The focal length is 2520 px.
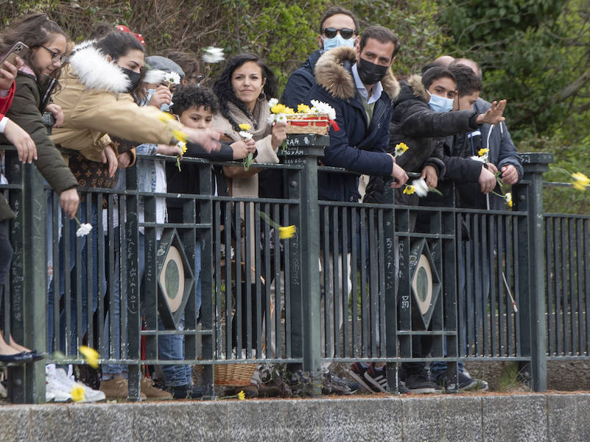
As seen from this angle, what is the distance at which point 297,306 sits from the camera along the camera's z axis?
1276 centimetres

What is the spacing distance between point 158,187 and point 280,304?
0.86 m

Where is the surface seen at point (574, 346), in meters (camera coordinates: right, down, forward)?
(1.80, 0.80, 16.16)

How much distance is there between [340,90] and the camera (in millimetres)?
14045

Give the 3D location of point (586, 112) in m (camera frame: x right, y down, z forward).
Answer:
(4.51, -1.68, 38.87)

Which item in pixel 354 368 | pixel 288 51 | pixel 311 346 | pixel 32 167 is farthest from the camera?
pixel 288 51

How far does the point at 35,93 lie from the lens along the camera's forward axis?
11387 millimetres

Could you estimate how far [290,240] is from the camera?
42.1ft

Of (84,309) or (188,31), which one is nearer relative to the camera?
(84,309)

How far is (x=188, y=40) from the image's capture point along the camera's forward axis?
1029 inches

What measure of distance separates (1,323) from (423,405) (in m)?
3.05

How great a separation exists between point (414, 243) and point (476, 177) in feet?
2.83

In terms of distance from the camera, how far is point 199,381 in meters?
13.3

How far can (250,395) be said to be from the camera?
1319 centimetres

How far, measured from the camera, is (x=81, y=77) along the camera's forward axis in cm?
1164

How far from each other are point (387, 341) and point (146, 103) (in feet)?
6.06

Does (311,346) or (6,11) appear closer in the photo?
(311,346)

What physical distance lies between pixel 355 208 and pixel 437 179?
1258 millimetres

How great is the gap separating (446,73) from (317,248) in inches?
122

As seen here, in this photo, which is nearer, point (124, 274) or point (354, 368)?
point (124, 274)

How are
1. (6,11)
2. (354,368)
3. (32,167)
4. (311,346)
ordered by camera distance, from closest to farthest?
(32,167) < (311,346) < (354,368) < (6,11)

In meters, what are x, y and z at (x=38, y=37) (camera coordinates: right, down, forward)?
(-1.22, -0.87, 11.92)

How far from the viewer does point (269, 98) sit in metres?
15.3
